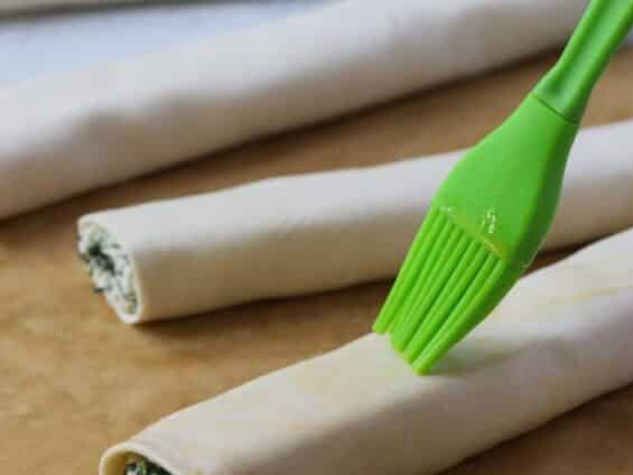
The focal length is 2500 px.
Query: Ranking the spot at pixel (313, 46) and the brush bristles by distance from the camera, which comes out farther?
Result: spot at pixel (313, 46)
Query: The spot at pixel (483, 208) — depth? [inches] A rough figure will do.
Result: 24
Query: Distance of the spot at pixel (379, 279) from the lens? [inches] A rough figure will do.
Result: 29
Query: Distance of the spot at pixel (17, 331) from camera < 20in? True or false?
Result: False.
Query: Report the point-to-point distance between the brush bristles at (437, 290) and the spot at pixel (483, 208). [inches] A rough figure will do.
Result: 1
